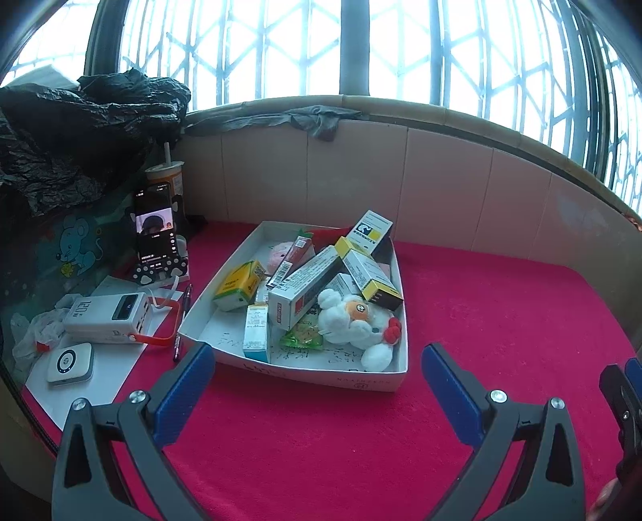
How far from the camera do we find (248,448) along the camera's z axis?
0.583 feet

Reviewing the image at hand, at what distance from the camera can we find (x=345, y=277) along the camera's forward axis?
0.29 m

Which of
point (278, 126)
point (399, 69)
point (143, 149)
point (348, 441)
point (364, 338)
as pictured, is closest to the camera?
point (348, 441)

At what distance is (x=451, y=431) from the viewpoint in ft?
0.61

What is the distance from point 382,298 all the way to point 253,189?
388mm

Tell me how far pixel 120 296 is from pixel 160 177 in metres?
0.26

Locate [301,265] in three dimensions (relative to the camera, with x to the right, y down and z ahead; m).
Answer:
(-0.022, -0.008, 0.322)

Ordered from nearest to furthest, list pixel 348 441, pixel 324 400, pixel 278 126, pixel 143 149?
pixel 348 441 → pixel 324 400 → pixel 143 149 → pixel 278 126

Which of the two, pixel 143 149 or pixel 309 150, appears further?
pixel 309 150

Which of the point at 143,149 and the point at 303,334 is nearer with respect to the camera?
the point at 303,334

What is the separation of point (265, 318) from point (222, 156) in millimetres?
409

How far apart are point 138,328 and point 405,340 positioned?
32.4cm

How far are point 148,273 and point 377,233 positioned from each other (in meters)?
0.39

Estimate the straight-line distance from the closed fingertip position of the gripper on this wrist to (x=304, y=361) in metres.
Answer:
0.15

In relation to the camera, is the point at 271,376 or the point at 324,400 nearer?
the point at 324,400

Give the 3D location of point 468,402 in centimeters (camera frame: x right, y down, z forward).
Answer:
(5.0, 4.3, 6.2)

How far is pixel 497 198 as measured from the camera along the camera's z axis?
0.42m

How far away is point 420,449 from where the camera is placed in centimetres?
17.6

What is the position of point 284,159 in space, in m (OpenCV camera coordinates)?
(-0.068, -0.232, 0.469)

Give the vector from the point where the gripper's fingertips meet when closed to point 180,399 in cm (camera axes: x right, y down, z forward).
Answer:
(-4.9, 1.1, -6.0)

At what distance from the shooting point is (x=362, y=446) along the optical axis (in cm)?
18.5

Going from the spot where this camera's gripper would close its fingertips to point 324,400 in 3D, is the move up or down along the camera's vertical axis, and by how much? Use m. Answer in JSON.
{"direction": "down", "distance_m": 0.096}

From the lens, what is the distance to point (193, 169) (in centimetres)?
50.6

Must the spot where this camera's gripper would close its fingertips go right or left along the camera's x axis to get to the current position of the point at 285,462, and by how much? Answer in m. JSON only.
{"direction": "left", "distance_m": 0.029}

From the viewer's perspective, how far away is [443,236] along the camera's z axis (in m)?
0.49

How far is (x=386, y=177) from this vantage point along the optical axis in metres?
0.46

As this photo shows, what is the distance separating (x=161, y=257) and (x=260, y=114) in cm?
34.1
